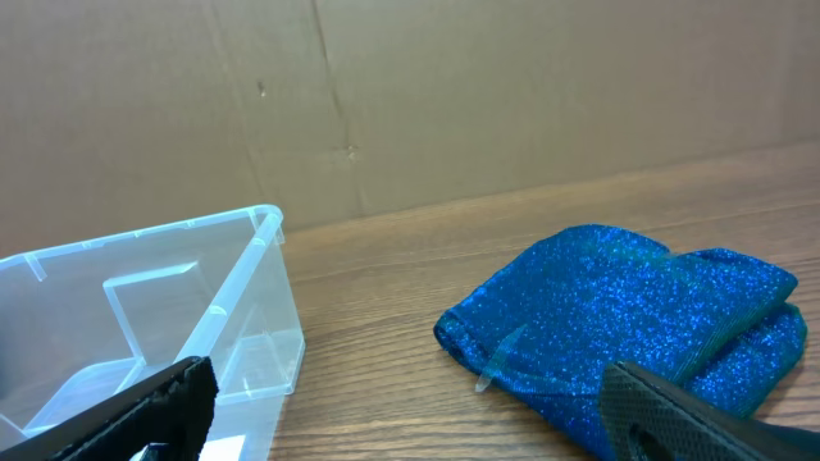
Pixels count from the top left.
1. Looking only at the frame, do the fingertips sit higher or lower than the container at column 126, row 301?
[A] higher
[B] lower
[B] lower
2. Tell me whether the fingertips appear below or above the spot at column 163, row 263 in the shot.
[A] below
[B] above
[A] below
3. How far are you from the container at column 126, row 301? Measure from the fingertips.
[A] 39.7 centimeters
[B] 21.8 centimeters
[A] 39.7 centimeters
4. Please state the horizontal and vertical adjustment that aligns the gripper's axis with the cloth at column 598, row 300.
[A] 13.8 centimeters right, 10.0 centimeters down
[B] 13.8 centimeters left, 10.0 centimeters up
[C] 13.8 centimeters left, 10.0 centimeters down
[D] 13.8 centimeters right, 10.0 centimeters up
[A] 13.8 centimeters right, 10.0 centimeters down
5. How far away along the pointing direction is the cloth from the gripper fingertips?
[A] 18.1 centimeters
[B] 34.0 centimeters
[A] 18.1 centimeters
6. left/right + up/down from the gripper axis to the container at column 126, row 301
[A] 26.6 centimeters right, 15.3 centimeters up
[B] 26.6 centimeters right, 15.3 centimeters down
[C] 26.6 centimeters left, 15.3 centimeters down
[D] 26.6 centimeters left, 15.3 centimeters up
[C] 26.6 centimeters left, 15.3 centimeters down
